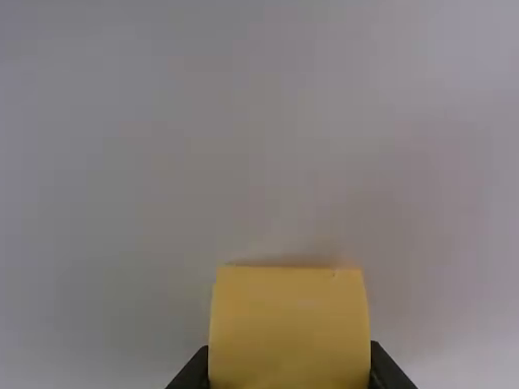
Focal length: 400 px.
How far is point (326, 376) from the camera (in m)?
0.08
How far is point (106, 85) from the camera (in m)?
0.07
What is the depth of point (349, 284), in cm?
8.9
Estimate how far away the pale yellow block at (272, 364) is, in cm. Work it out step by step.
Real span ~ 3.2 cm
Opposite edges: (209, 364), (369, 364)
Span in pixels = 369 - 209 = 160 px
Depth = focal length * real span / span in pixels = 400 * 3.2 / 160 = 8.0 cm
